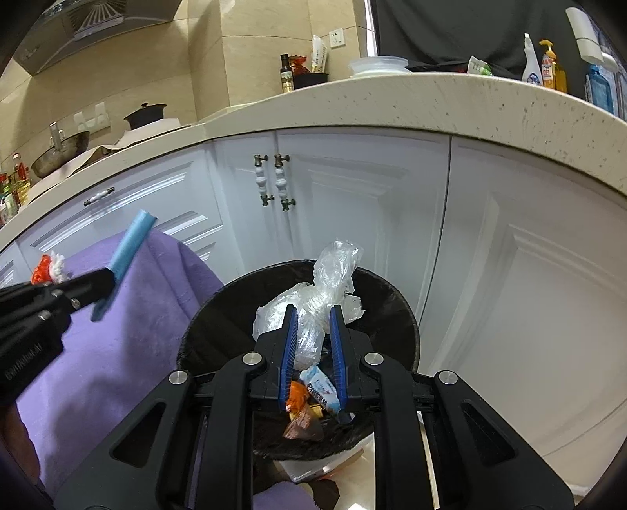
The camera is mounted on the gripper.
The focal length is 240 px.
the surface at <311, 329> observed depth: 12cm
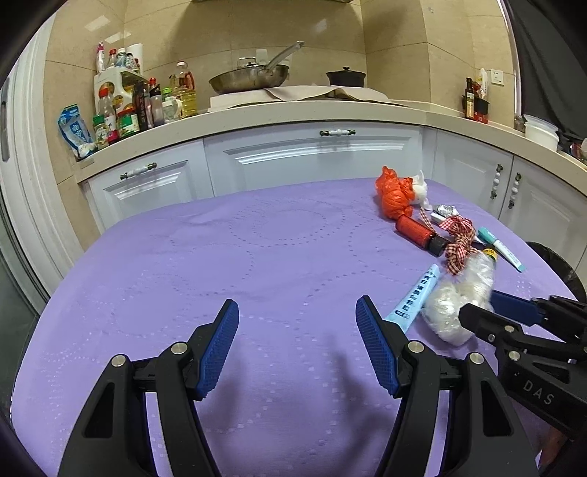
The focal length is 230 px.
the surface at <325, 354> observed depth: 15cm
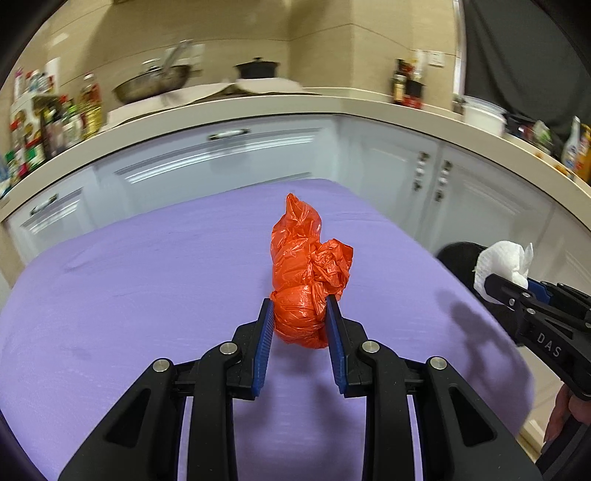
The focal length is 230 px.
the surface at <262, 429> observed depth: 12cm
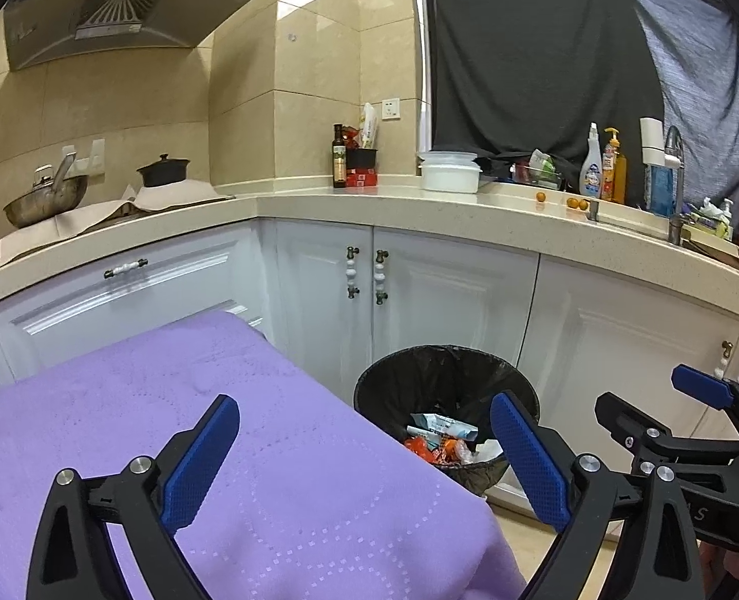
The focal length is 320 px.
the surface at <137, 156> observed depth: 90cm
